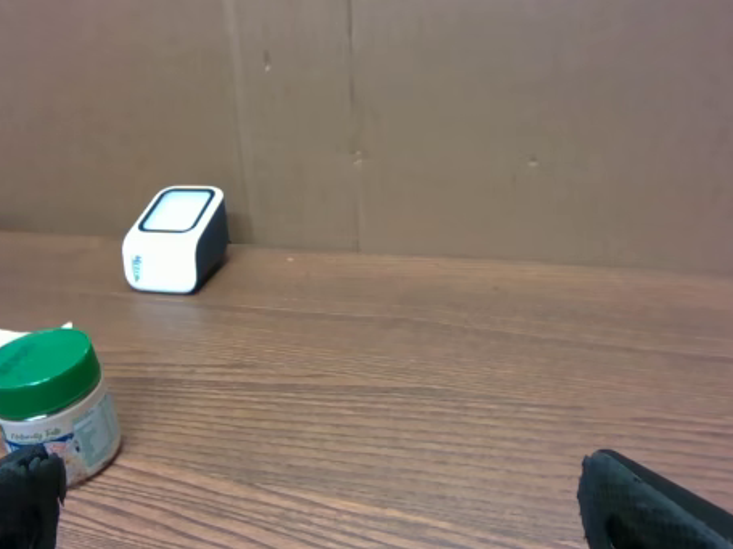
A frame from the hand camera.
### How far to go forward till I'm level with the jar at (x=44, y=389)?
0.174 m

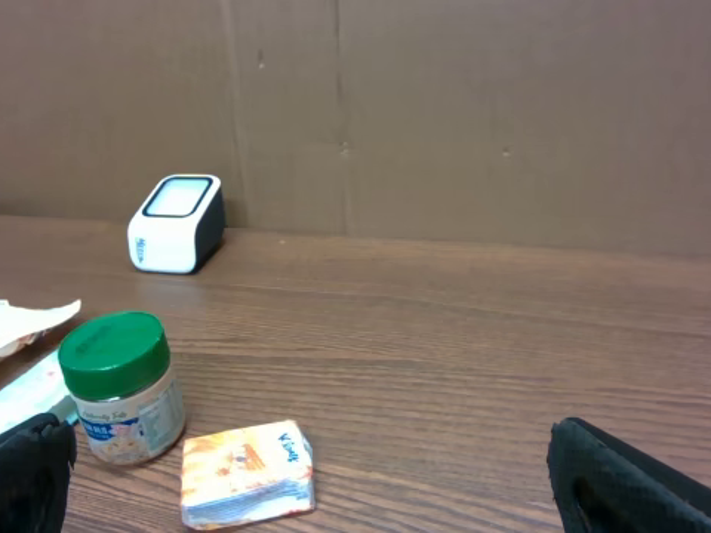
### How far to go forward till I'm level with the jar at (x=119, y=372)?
0.162 m

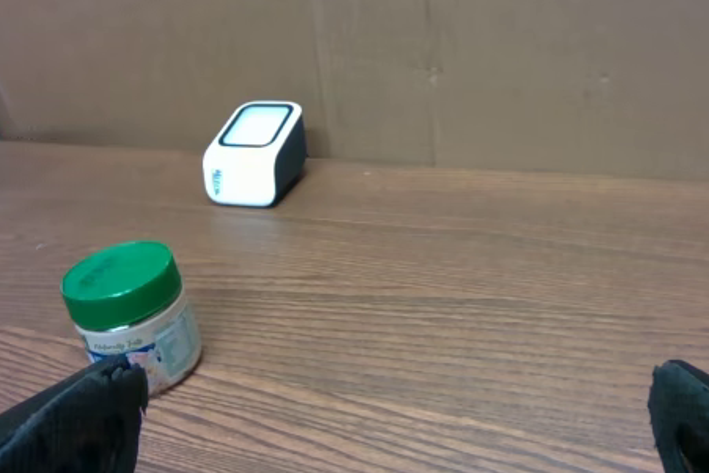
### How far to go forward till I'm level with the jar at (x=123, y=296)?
0.174 m

